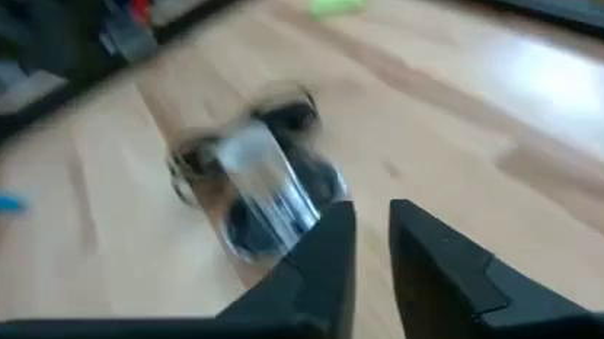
Operator: Please tell me the depth of the surface at [195, 73] as seen from the camera. In inches, please.
Robot: Depth: 23.3 inches.
Operator: Which one is more in the foreground, the surface at [572, 2] or the surface at [203, 42]?
Robot: The surface at [572, 2], it seems.
Operator: Find the distance between the surface at [383, 229] and the camera. In inches, please.
Robot: It's about 12.7 inches away.
